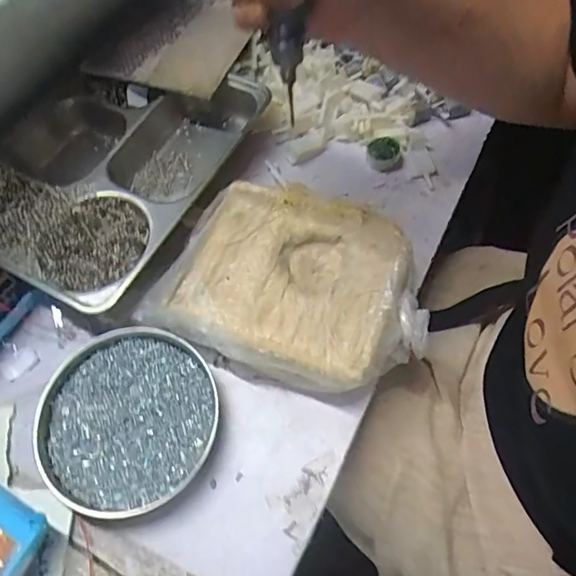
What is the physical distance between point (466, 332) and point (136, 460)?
1.031ft

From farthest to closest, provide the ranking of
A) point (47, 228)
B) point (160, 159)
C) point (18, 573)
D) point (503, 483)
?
point (160, 159) → point (47, 228) → point (503, 483) → point (18, 573)

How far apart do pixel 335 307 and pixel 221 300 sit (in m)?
0.095

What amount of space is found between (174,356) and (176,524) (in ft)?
0.415

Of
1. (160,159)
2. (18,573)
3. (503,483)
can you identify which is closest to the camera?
(18,573)

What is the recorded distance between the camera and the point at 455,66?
1.171 ft

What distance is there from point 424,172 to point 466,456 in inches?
10.48

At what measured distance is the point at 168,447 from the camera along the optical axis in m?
0.376

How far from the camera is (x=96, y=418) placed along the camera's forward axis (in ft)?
1.282

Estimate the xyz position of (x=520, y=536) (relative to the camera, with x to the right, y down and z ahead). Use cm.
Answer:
(17.5, 18.7, 37.4)

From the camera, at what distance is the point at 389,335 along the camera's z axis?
0.388 meters

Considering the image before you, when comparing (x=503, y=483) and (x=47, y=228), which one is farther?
(x=47, y=228)

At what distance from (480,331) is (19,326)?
418 mm

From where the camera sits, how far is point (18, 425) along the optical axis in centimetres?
40.0

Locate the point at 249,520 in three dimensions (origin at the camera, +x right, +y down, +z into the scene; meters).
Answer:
(-0.028, 0.169, 0.360)

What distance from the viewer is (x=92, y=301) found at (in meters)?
0.403

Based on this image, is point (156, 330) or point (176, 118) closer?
point (156, 330)

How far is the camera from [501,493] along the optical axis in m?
0.388

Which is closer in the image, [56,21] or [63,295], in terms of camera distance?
[63,295]

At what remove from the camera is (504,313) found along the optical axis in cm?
45.4

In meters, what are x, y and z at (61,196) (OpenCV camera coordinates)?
(-0.201, -0.082, 0.440)

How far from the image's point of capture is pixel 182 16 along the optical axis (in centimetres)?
58.7
